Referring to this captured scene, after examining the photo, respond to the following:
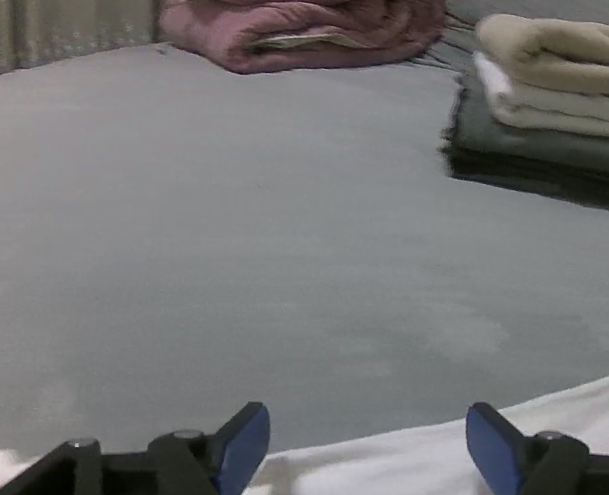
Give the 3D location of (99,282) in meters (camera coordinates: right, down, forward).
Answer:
(-0.130, 0.020, 0.289)

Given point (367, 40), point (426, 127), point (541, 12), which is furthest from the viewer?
point (367, 40)

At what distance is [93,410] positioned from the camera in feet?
0.66

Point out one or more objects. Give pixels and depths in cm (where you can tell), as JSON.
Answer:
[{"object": "white garment", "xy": [600, 444]}, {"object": "grey bed", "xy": [254, 254], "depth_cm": 31.9}]

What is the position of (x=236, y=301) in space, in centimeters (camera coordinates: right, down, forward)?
(-3.9, 3.0, 27.4)

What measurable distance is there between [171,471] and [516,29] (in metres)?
0.44

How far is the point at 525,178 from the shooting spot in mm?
431

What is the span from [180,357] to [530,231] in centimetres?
28.2

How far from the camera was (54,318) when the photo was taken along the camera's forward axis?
10.12 inches

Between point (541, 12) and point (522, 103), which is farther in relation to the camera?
point (541, 12)

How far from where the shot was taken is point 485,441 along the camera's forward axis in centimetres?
11.7

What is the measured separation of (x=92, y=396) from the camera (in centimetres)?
20.7

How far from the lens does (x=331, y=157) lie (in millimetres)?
485

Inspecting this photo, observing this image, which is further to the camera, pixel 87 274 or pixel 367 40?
pixel 367 40

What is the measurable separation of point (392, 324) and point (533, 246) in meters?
0.15

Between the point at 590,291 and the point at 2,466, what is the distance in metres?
0.35

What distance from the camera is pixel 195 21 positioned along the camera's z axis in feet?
3.43

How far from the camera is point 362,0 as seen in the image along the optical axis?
3.116ft
